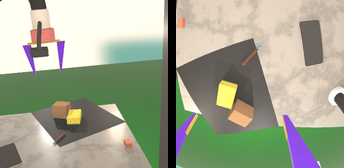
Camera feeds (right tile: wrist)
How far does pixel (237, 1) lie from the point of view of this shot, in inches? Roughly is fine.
The photo places pixel (237, 1) at a depth of 11 in.
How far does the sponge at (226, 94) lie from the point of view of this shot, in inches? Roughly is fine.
From the viewpoint of this photo, the sponge at (226, 94) is 16 in away.
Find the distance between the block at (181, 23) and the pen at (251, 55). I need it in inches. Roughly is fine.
The Euclidean distance from the block at (181, 23) to the pen at (251, 55) measures 11 in.
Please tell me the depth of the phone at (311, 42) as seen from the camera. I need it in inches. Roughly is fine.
The distance between the lens and the phone at (311, 42) is 13 in.
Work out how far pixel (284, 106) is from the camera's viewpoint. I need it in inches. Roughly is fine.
The camera's distance to pixel (284, 106) comes out to 18 in.
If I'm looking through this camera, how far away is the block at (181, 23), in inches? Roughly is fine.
In this image, the depth of the block at (181, 23) is roughly 12 in.
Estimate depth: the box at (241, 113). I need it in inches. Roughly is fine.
Looking through the camera, the box at (241, 113) is about 16 in away.
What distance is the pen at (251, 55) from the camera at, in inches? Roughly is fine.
The depth of the pen at (251, 55) is 14 in.
